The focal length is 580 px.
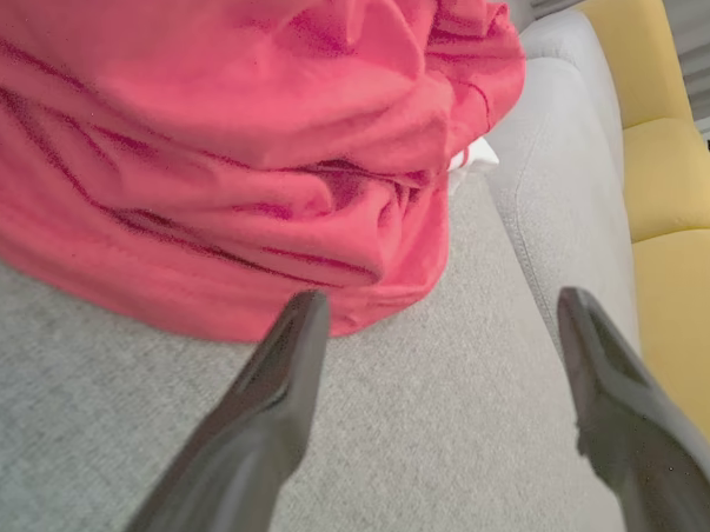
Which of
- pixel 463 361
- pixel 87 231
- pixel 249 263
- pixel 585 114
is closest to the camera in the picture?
pixel 87 231

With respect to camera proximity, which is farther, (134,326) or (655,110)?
(655,110)

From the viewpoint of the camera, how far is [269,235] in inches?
5.77

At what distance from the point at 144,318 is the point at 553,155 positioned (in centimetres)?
79.7

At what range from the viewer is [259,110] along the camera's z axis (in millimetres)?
127

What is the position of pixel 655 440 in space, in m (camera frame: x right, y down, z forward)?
(0.038, 0.022, 0.068)

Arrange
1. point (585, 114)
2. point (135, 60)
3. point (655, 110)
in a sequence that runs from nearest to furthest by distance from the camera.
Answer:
point (135, 60) → point (585, 114) → point (655, 110)

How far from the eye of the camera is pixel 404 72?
0.517 ft

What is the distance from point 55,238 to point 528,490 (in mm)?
276

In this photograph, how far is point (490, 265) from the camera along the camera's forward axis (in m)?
0.362

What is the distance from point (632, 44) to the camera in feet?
8.081

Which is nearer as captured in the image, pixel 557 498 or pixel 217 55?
pixel 217 55

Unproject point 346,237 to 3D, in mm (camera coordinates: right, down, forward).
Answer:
(-2, -8, 159)

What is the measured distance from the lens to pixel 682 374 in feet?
3.482

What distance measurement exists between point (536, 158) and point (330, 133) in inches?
27.13

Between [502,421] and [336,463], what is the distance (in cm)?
14.7

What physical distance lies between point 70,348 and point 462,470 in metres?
0.179

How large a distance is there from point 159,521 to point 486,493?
0.236m

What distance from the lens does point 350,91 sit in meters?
0.143

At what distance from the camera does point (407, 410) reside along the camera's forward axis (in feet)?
0.762

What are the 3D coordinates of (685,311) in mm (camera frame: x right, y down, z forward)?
(764, 106, 1237)

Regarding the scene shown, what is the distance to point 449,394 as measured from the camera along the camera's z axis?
0.264m

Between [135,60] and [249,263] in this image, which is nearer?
[135,60]
